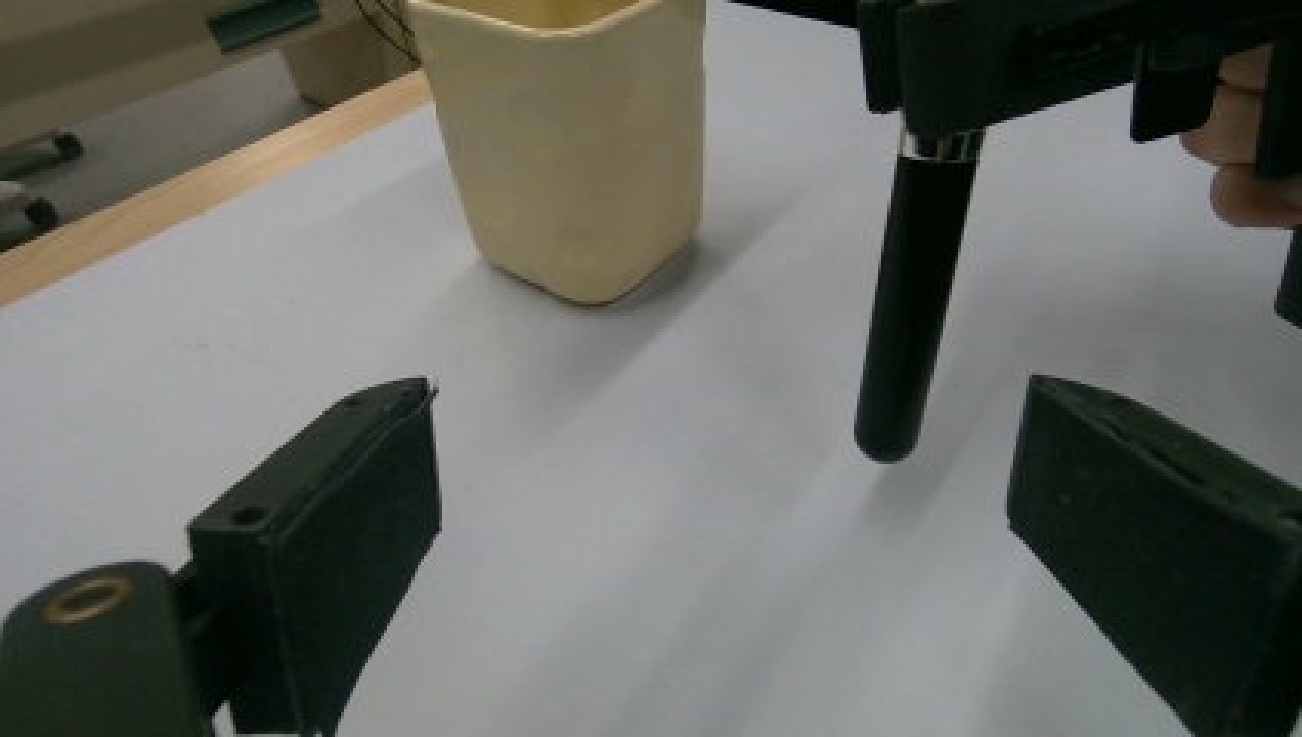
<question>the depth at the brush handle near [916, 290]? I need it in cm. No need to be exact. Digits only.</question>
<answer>15</answer>
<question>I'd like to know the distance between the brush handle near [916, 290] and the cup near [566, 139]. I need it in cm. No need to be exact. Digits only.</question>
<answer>12</answer>
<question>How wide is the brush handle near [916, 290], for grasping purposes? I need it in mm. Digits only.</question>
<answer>15</answer>
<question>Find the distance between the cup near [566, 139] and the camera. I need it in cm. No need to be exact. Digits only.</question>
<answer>21</answer>
